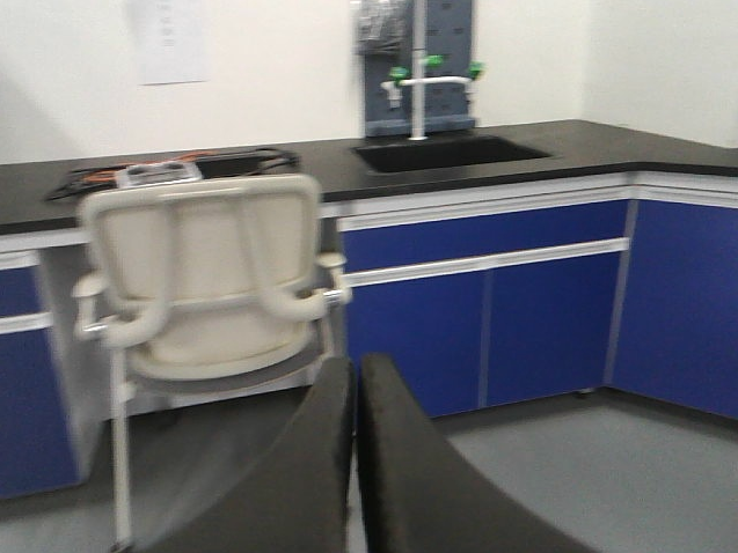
Question: Find the depth of the spot at <539, 53>. No need to be exact.
Answer: Estimated at 2.0 meters.

Question: Find the depth of the spot at <367, 473>. No need to be exact.
Answer: Estimated at 0.1 meters.

Question: Find the depth of the spot at <495, 270>. No need to be exact.
Answer: Estimated at 1.5 meters.

Question: Find the depth of the spot at <495, 175>. No need to be exact.
Answer: Estimated at 1.4 meters.

Question: Find the depth of the spot at <549, 333>. No need to be exact.
Answer: Estimated at 1.7 meters.

Question: Find the depth of the spot at <313, 203>. No need to be exact.
Answer: Estimated at 1.0 meters.

Question: how far is it the spot at <495, 175> to the spot at <313, 203>
No need to be exact.
Answer: About 0.6 meters, straight-line.

